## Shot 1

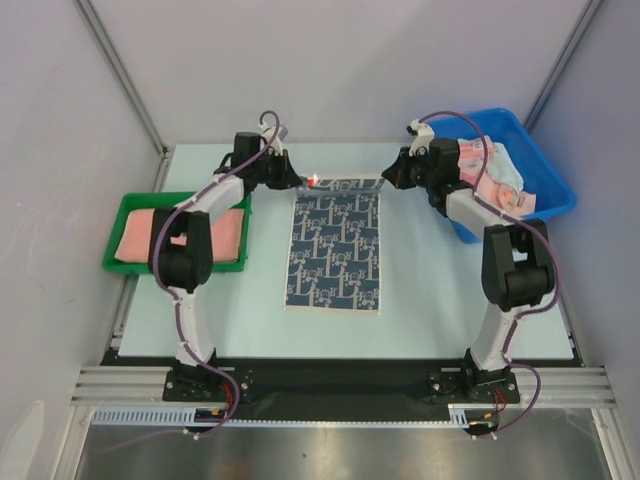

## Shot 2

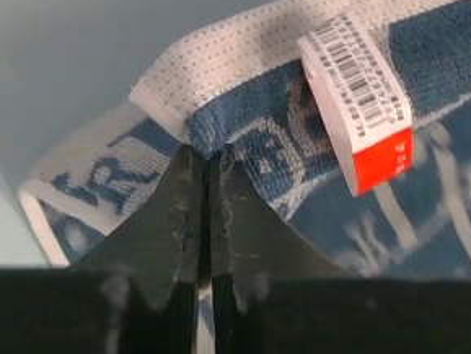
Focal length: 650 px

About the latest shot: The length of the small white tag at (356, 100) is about 38 mm.
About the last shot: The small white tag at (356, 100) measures 18 mm across.
